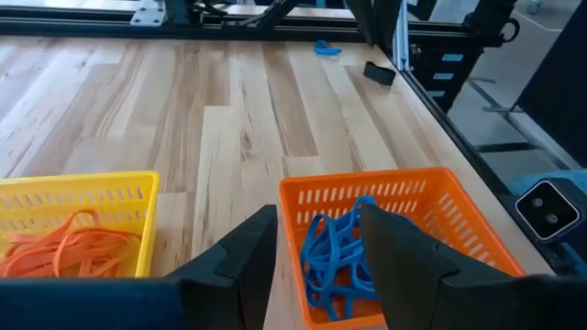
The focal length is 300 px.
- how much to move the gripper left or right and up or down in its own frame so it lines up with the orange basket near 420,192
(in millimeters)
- right 102 mm / down 58 mm
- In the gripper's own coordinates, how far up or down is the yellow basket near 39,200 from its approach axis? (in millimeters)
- down 43 mm
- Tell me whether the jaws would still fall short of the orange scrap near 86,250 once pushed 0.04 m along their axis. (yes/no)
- yes
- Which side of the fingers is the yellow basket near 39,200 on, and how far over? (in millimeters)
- left 202 mm
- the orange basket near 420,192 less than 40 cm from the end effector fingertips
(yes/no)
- yes
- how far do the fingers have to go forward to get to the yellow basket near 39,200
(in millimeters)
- 102 mm
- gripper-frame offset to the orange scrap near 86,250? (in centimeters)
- left 16.5 cm / down 7.7 cm / forward 8.7 cm
